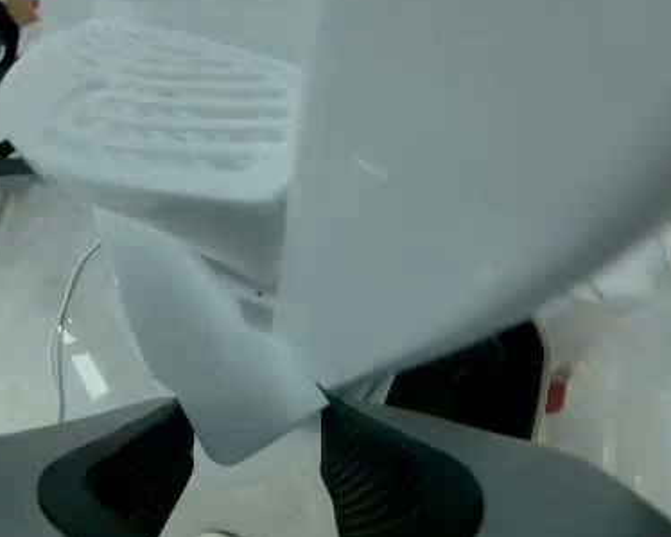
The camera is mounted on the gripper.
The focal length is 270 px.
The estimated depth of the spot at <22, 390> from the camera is 26.3cm.
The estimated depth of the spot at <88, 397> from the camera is 31.1cm.
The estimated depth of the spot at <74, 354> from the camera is 33.5cm.
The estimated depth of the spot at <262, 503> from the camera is 32.2cm.
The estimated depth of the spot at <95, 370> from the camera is 33.7cm.
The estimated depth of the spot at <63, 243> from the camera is 43.0cm.
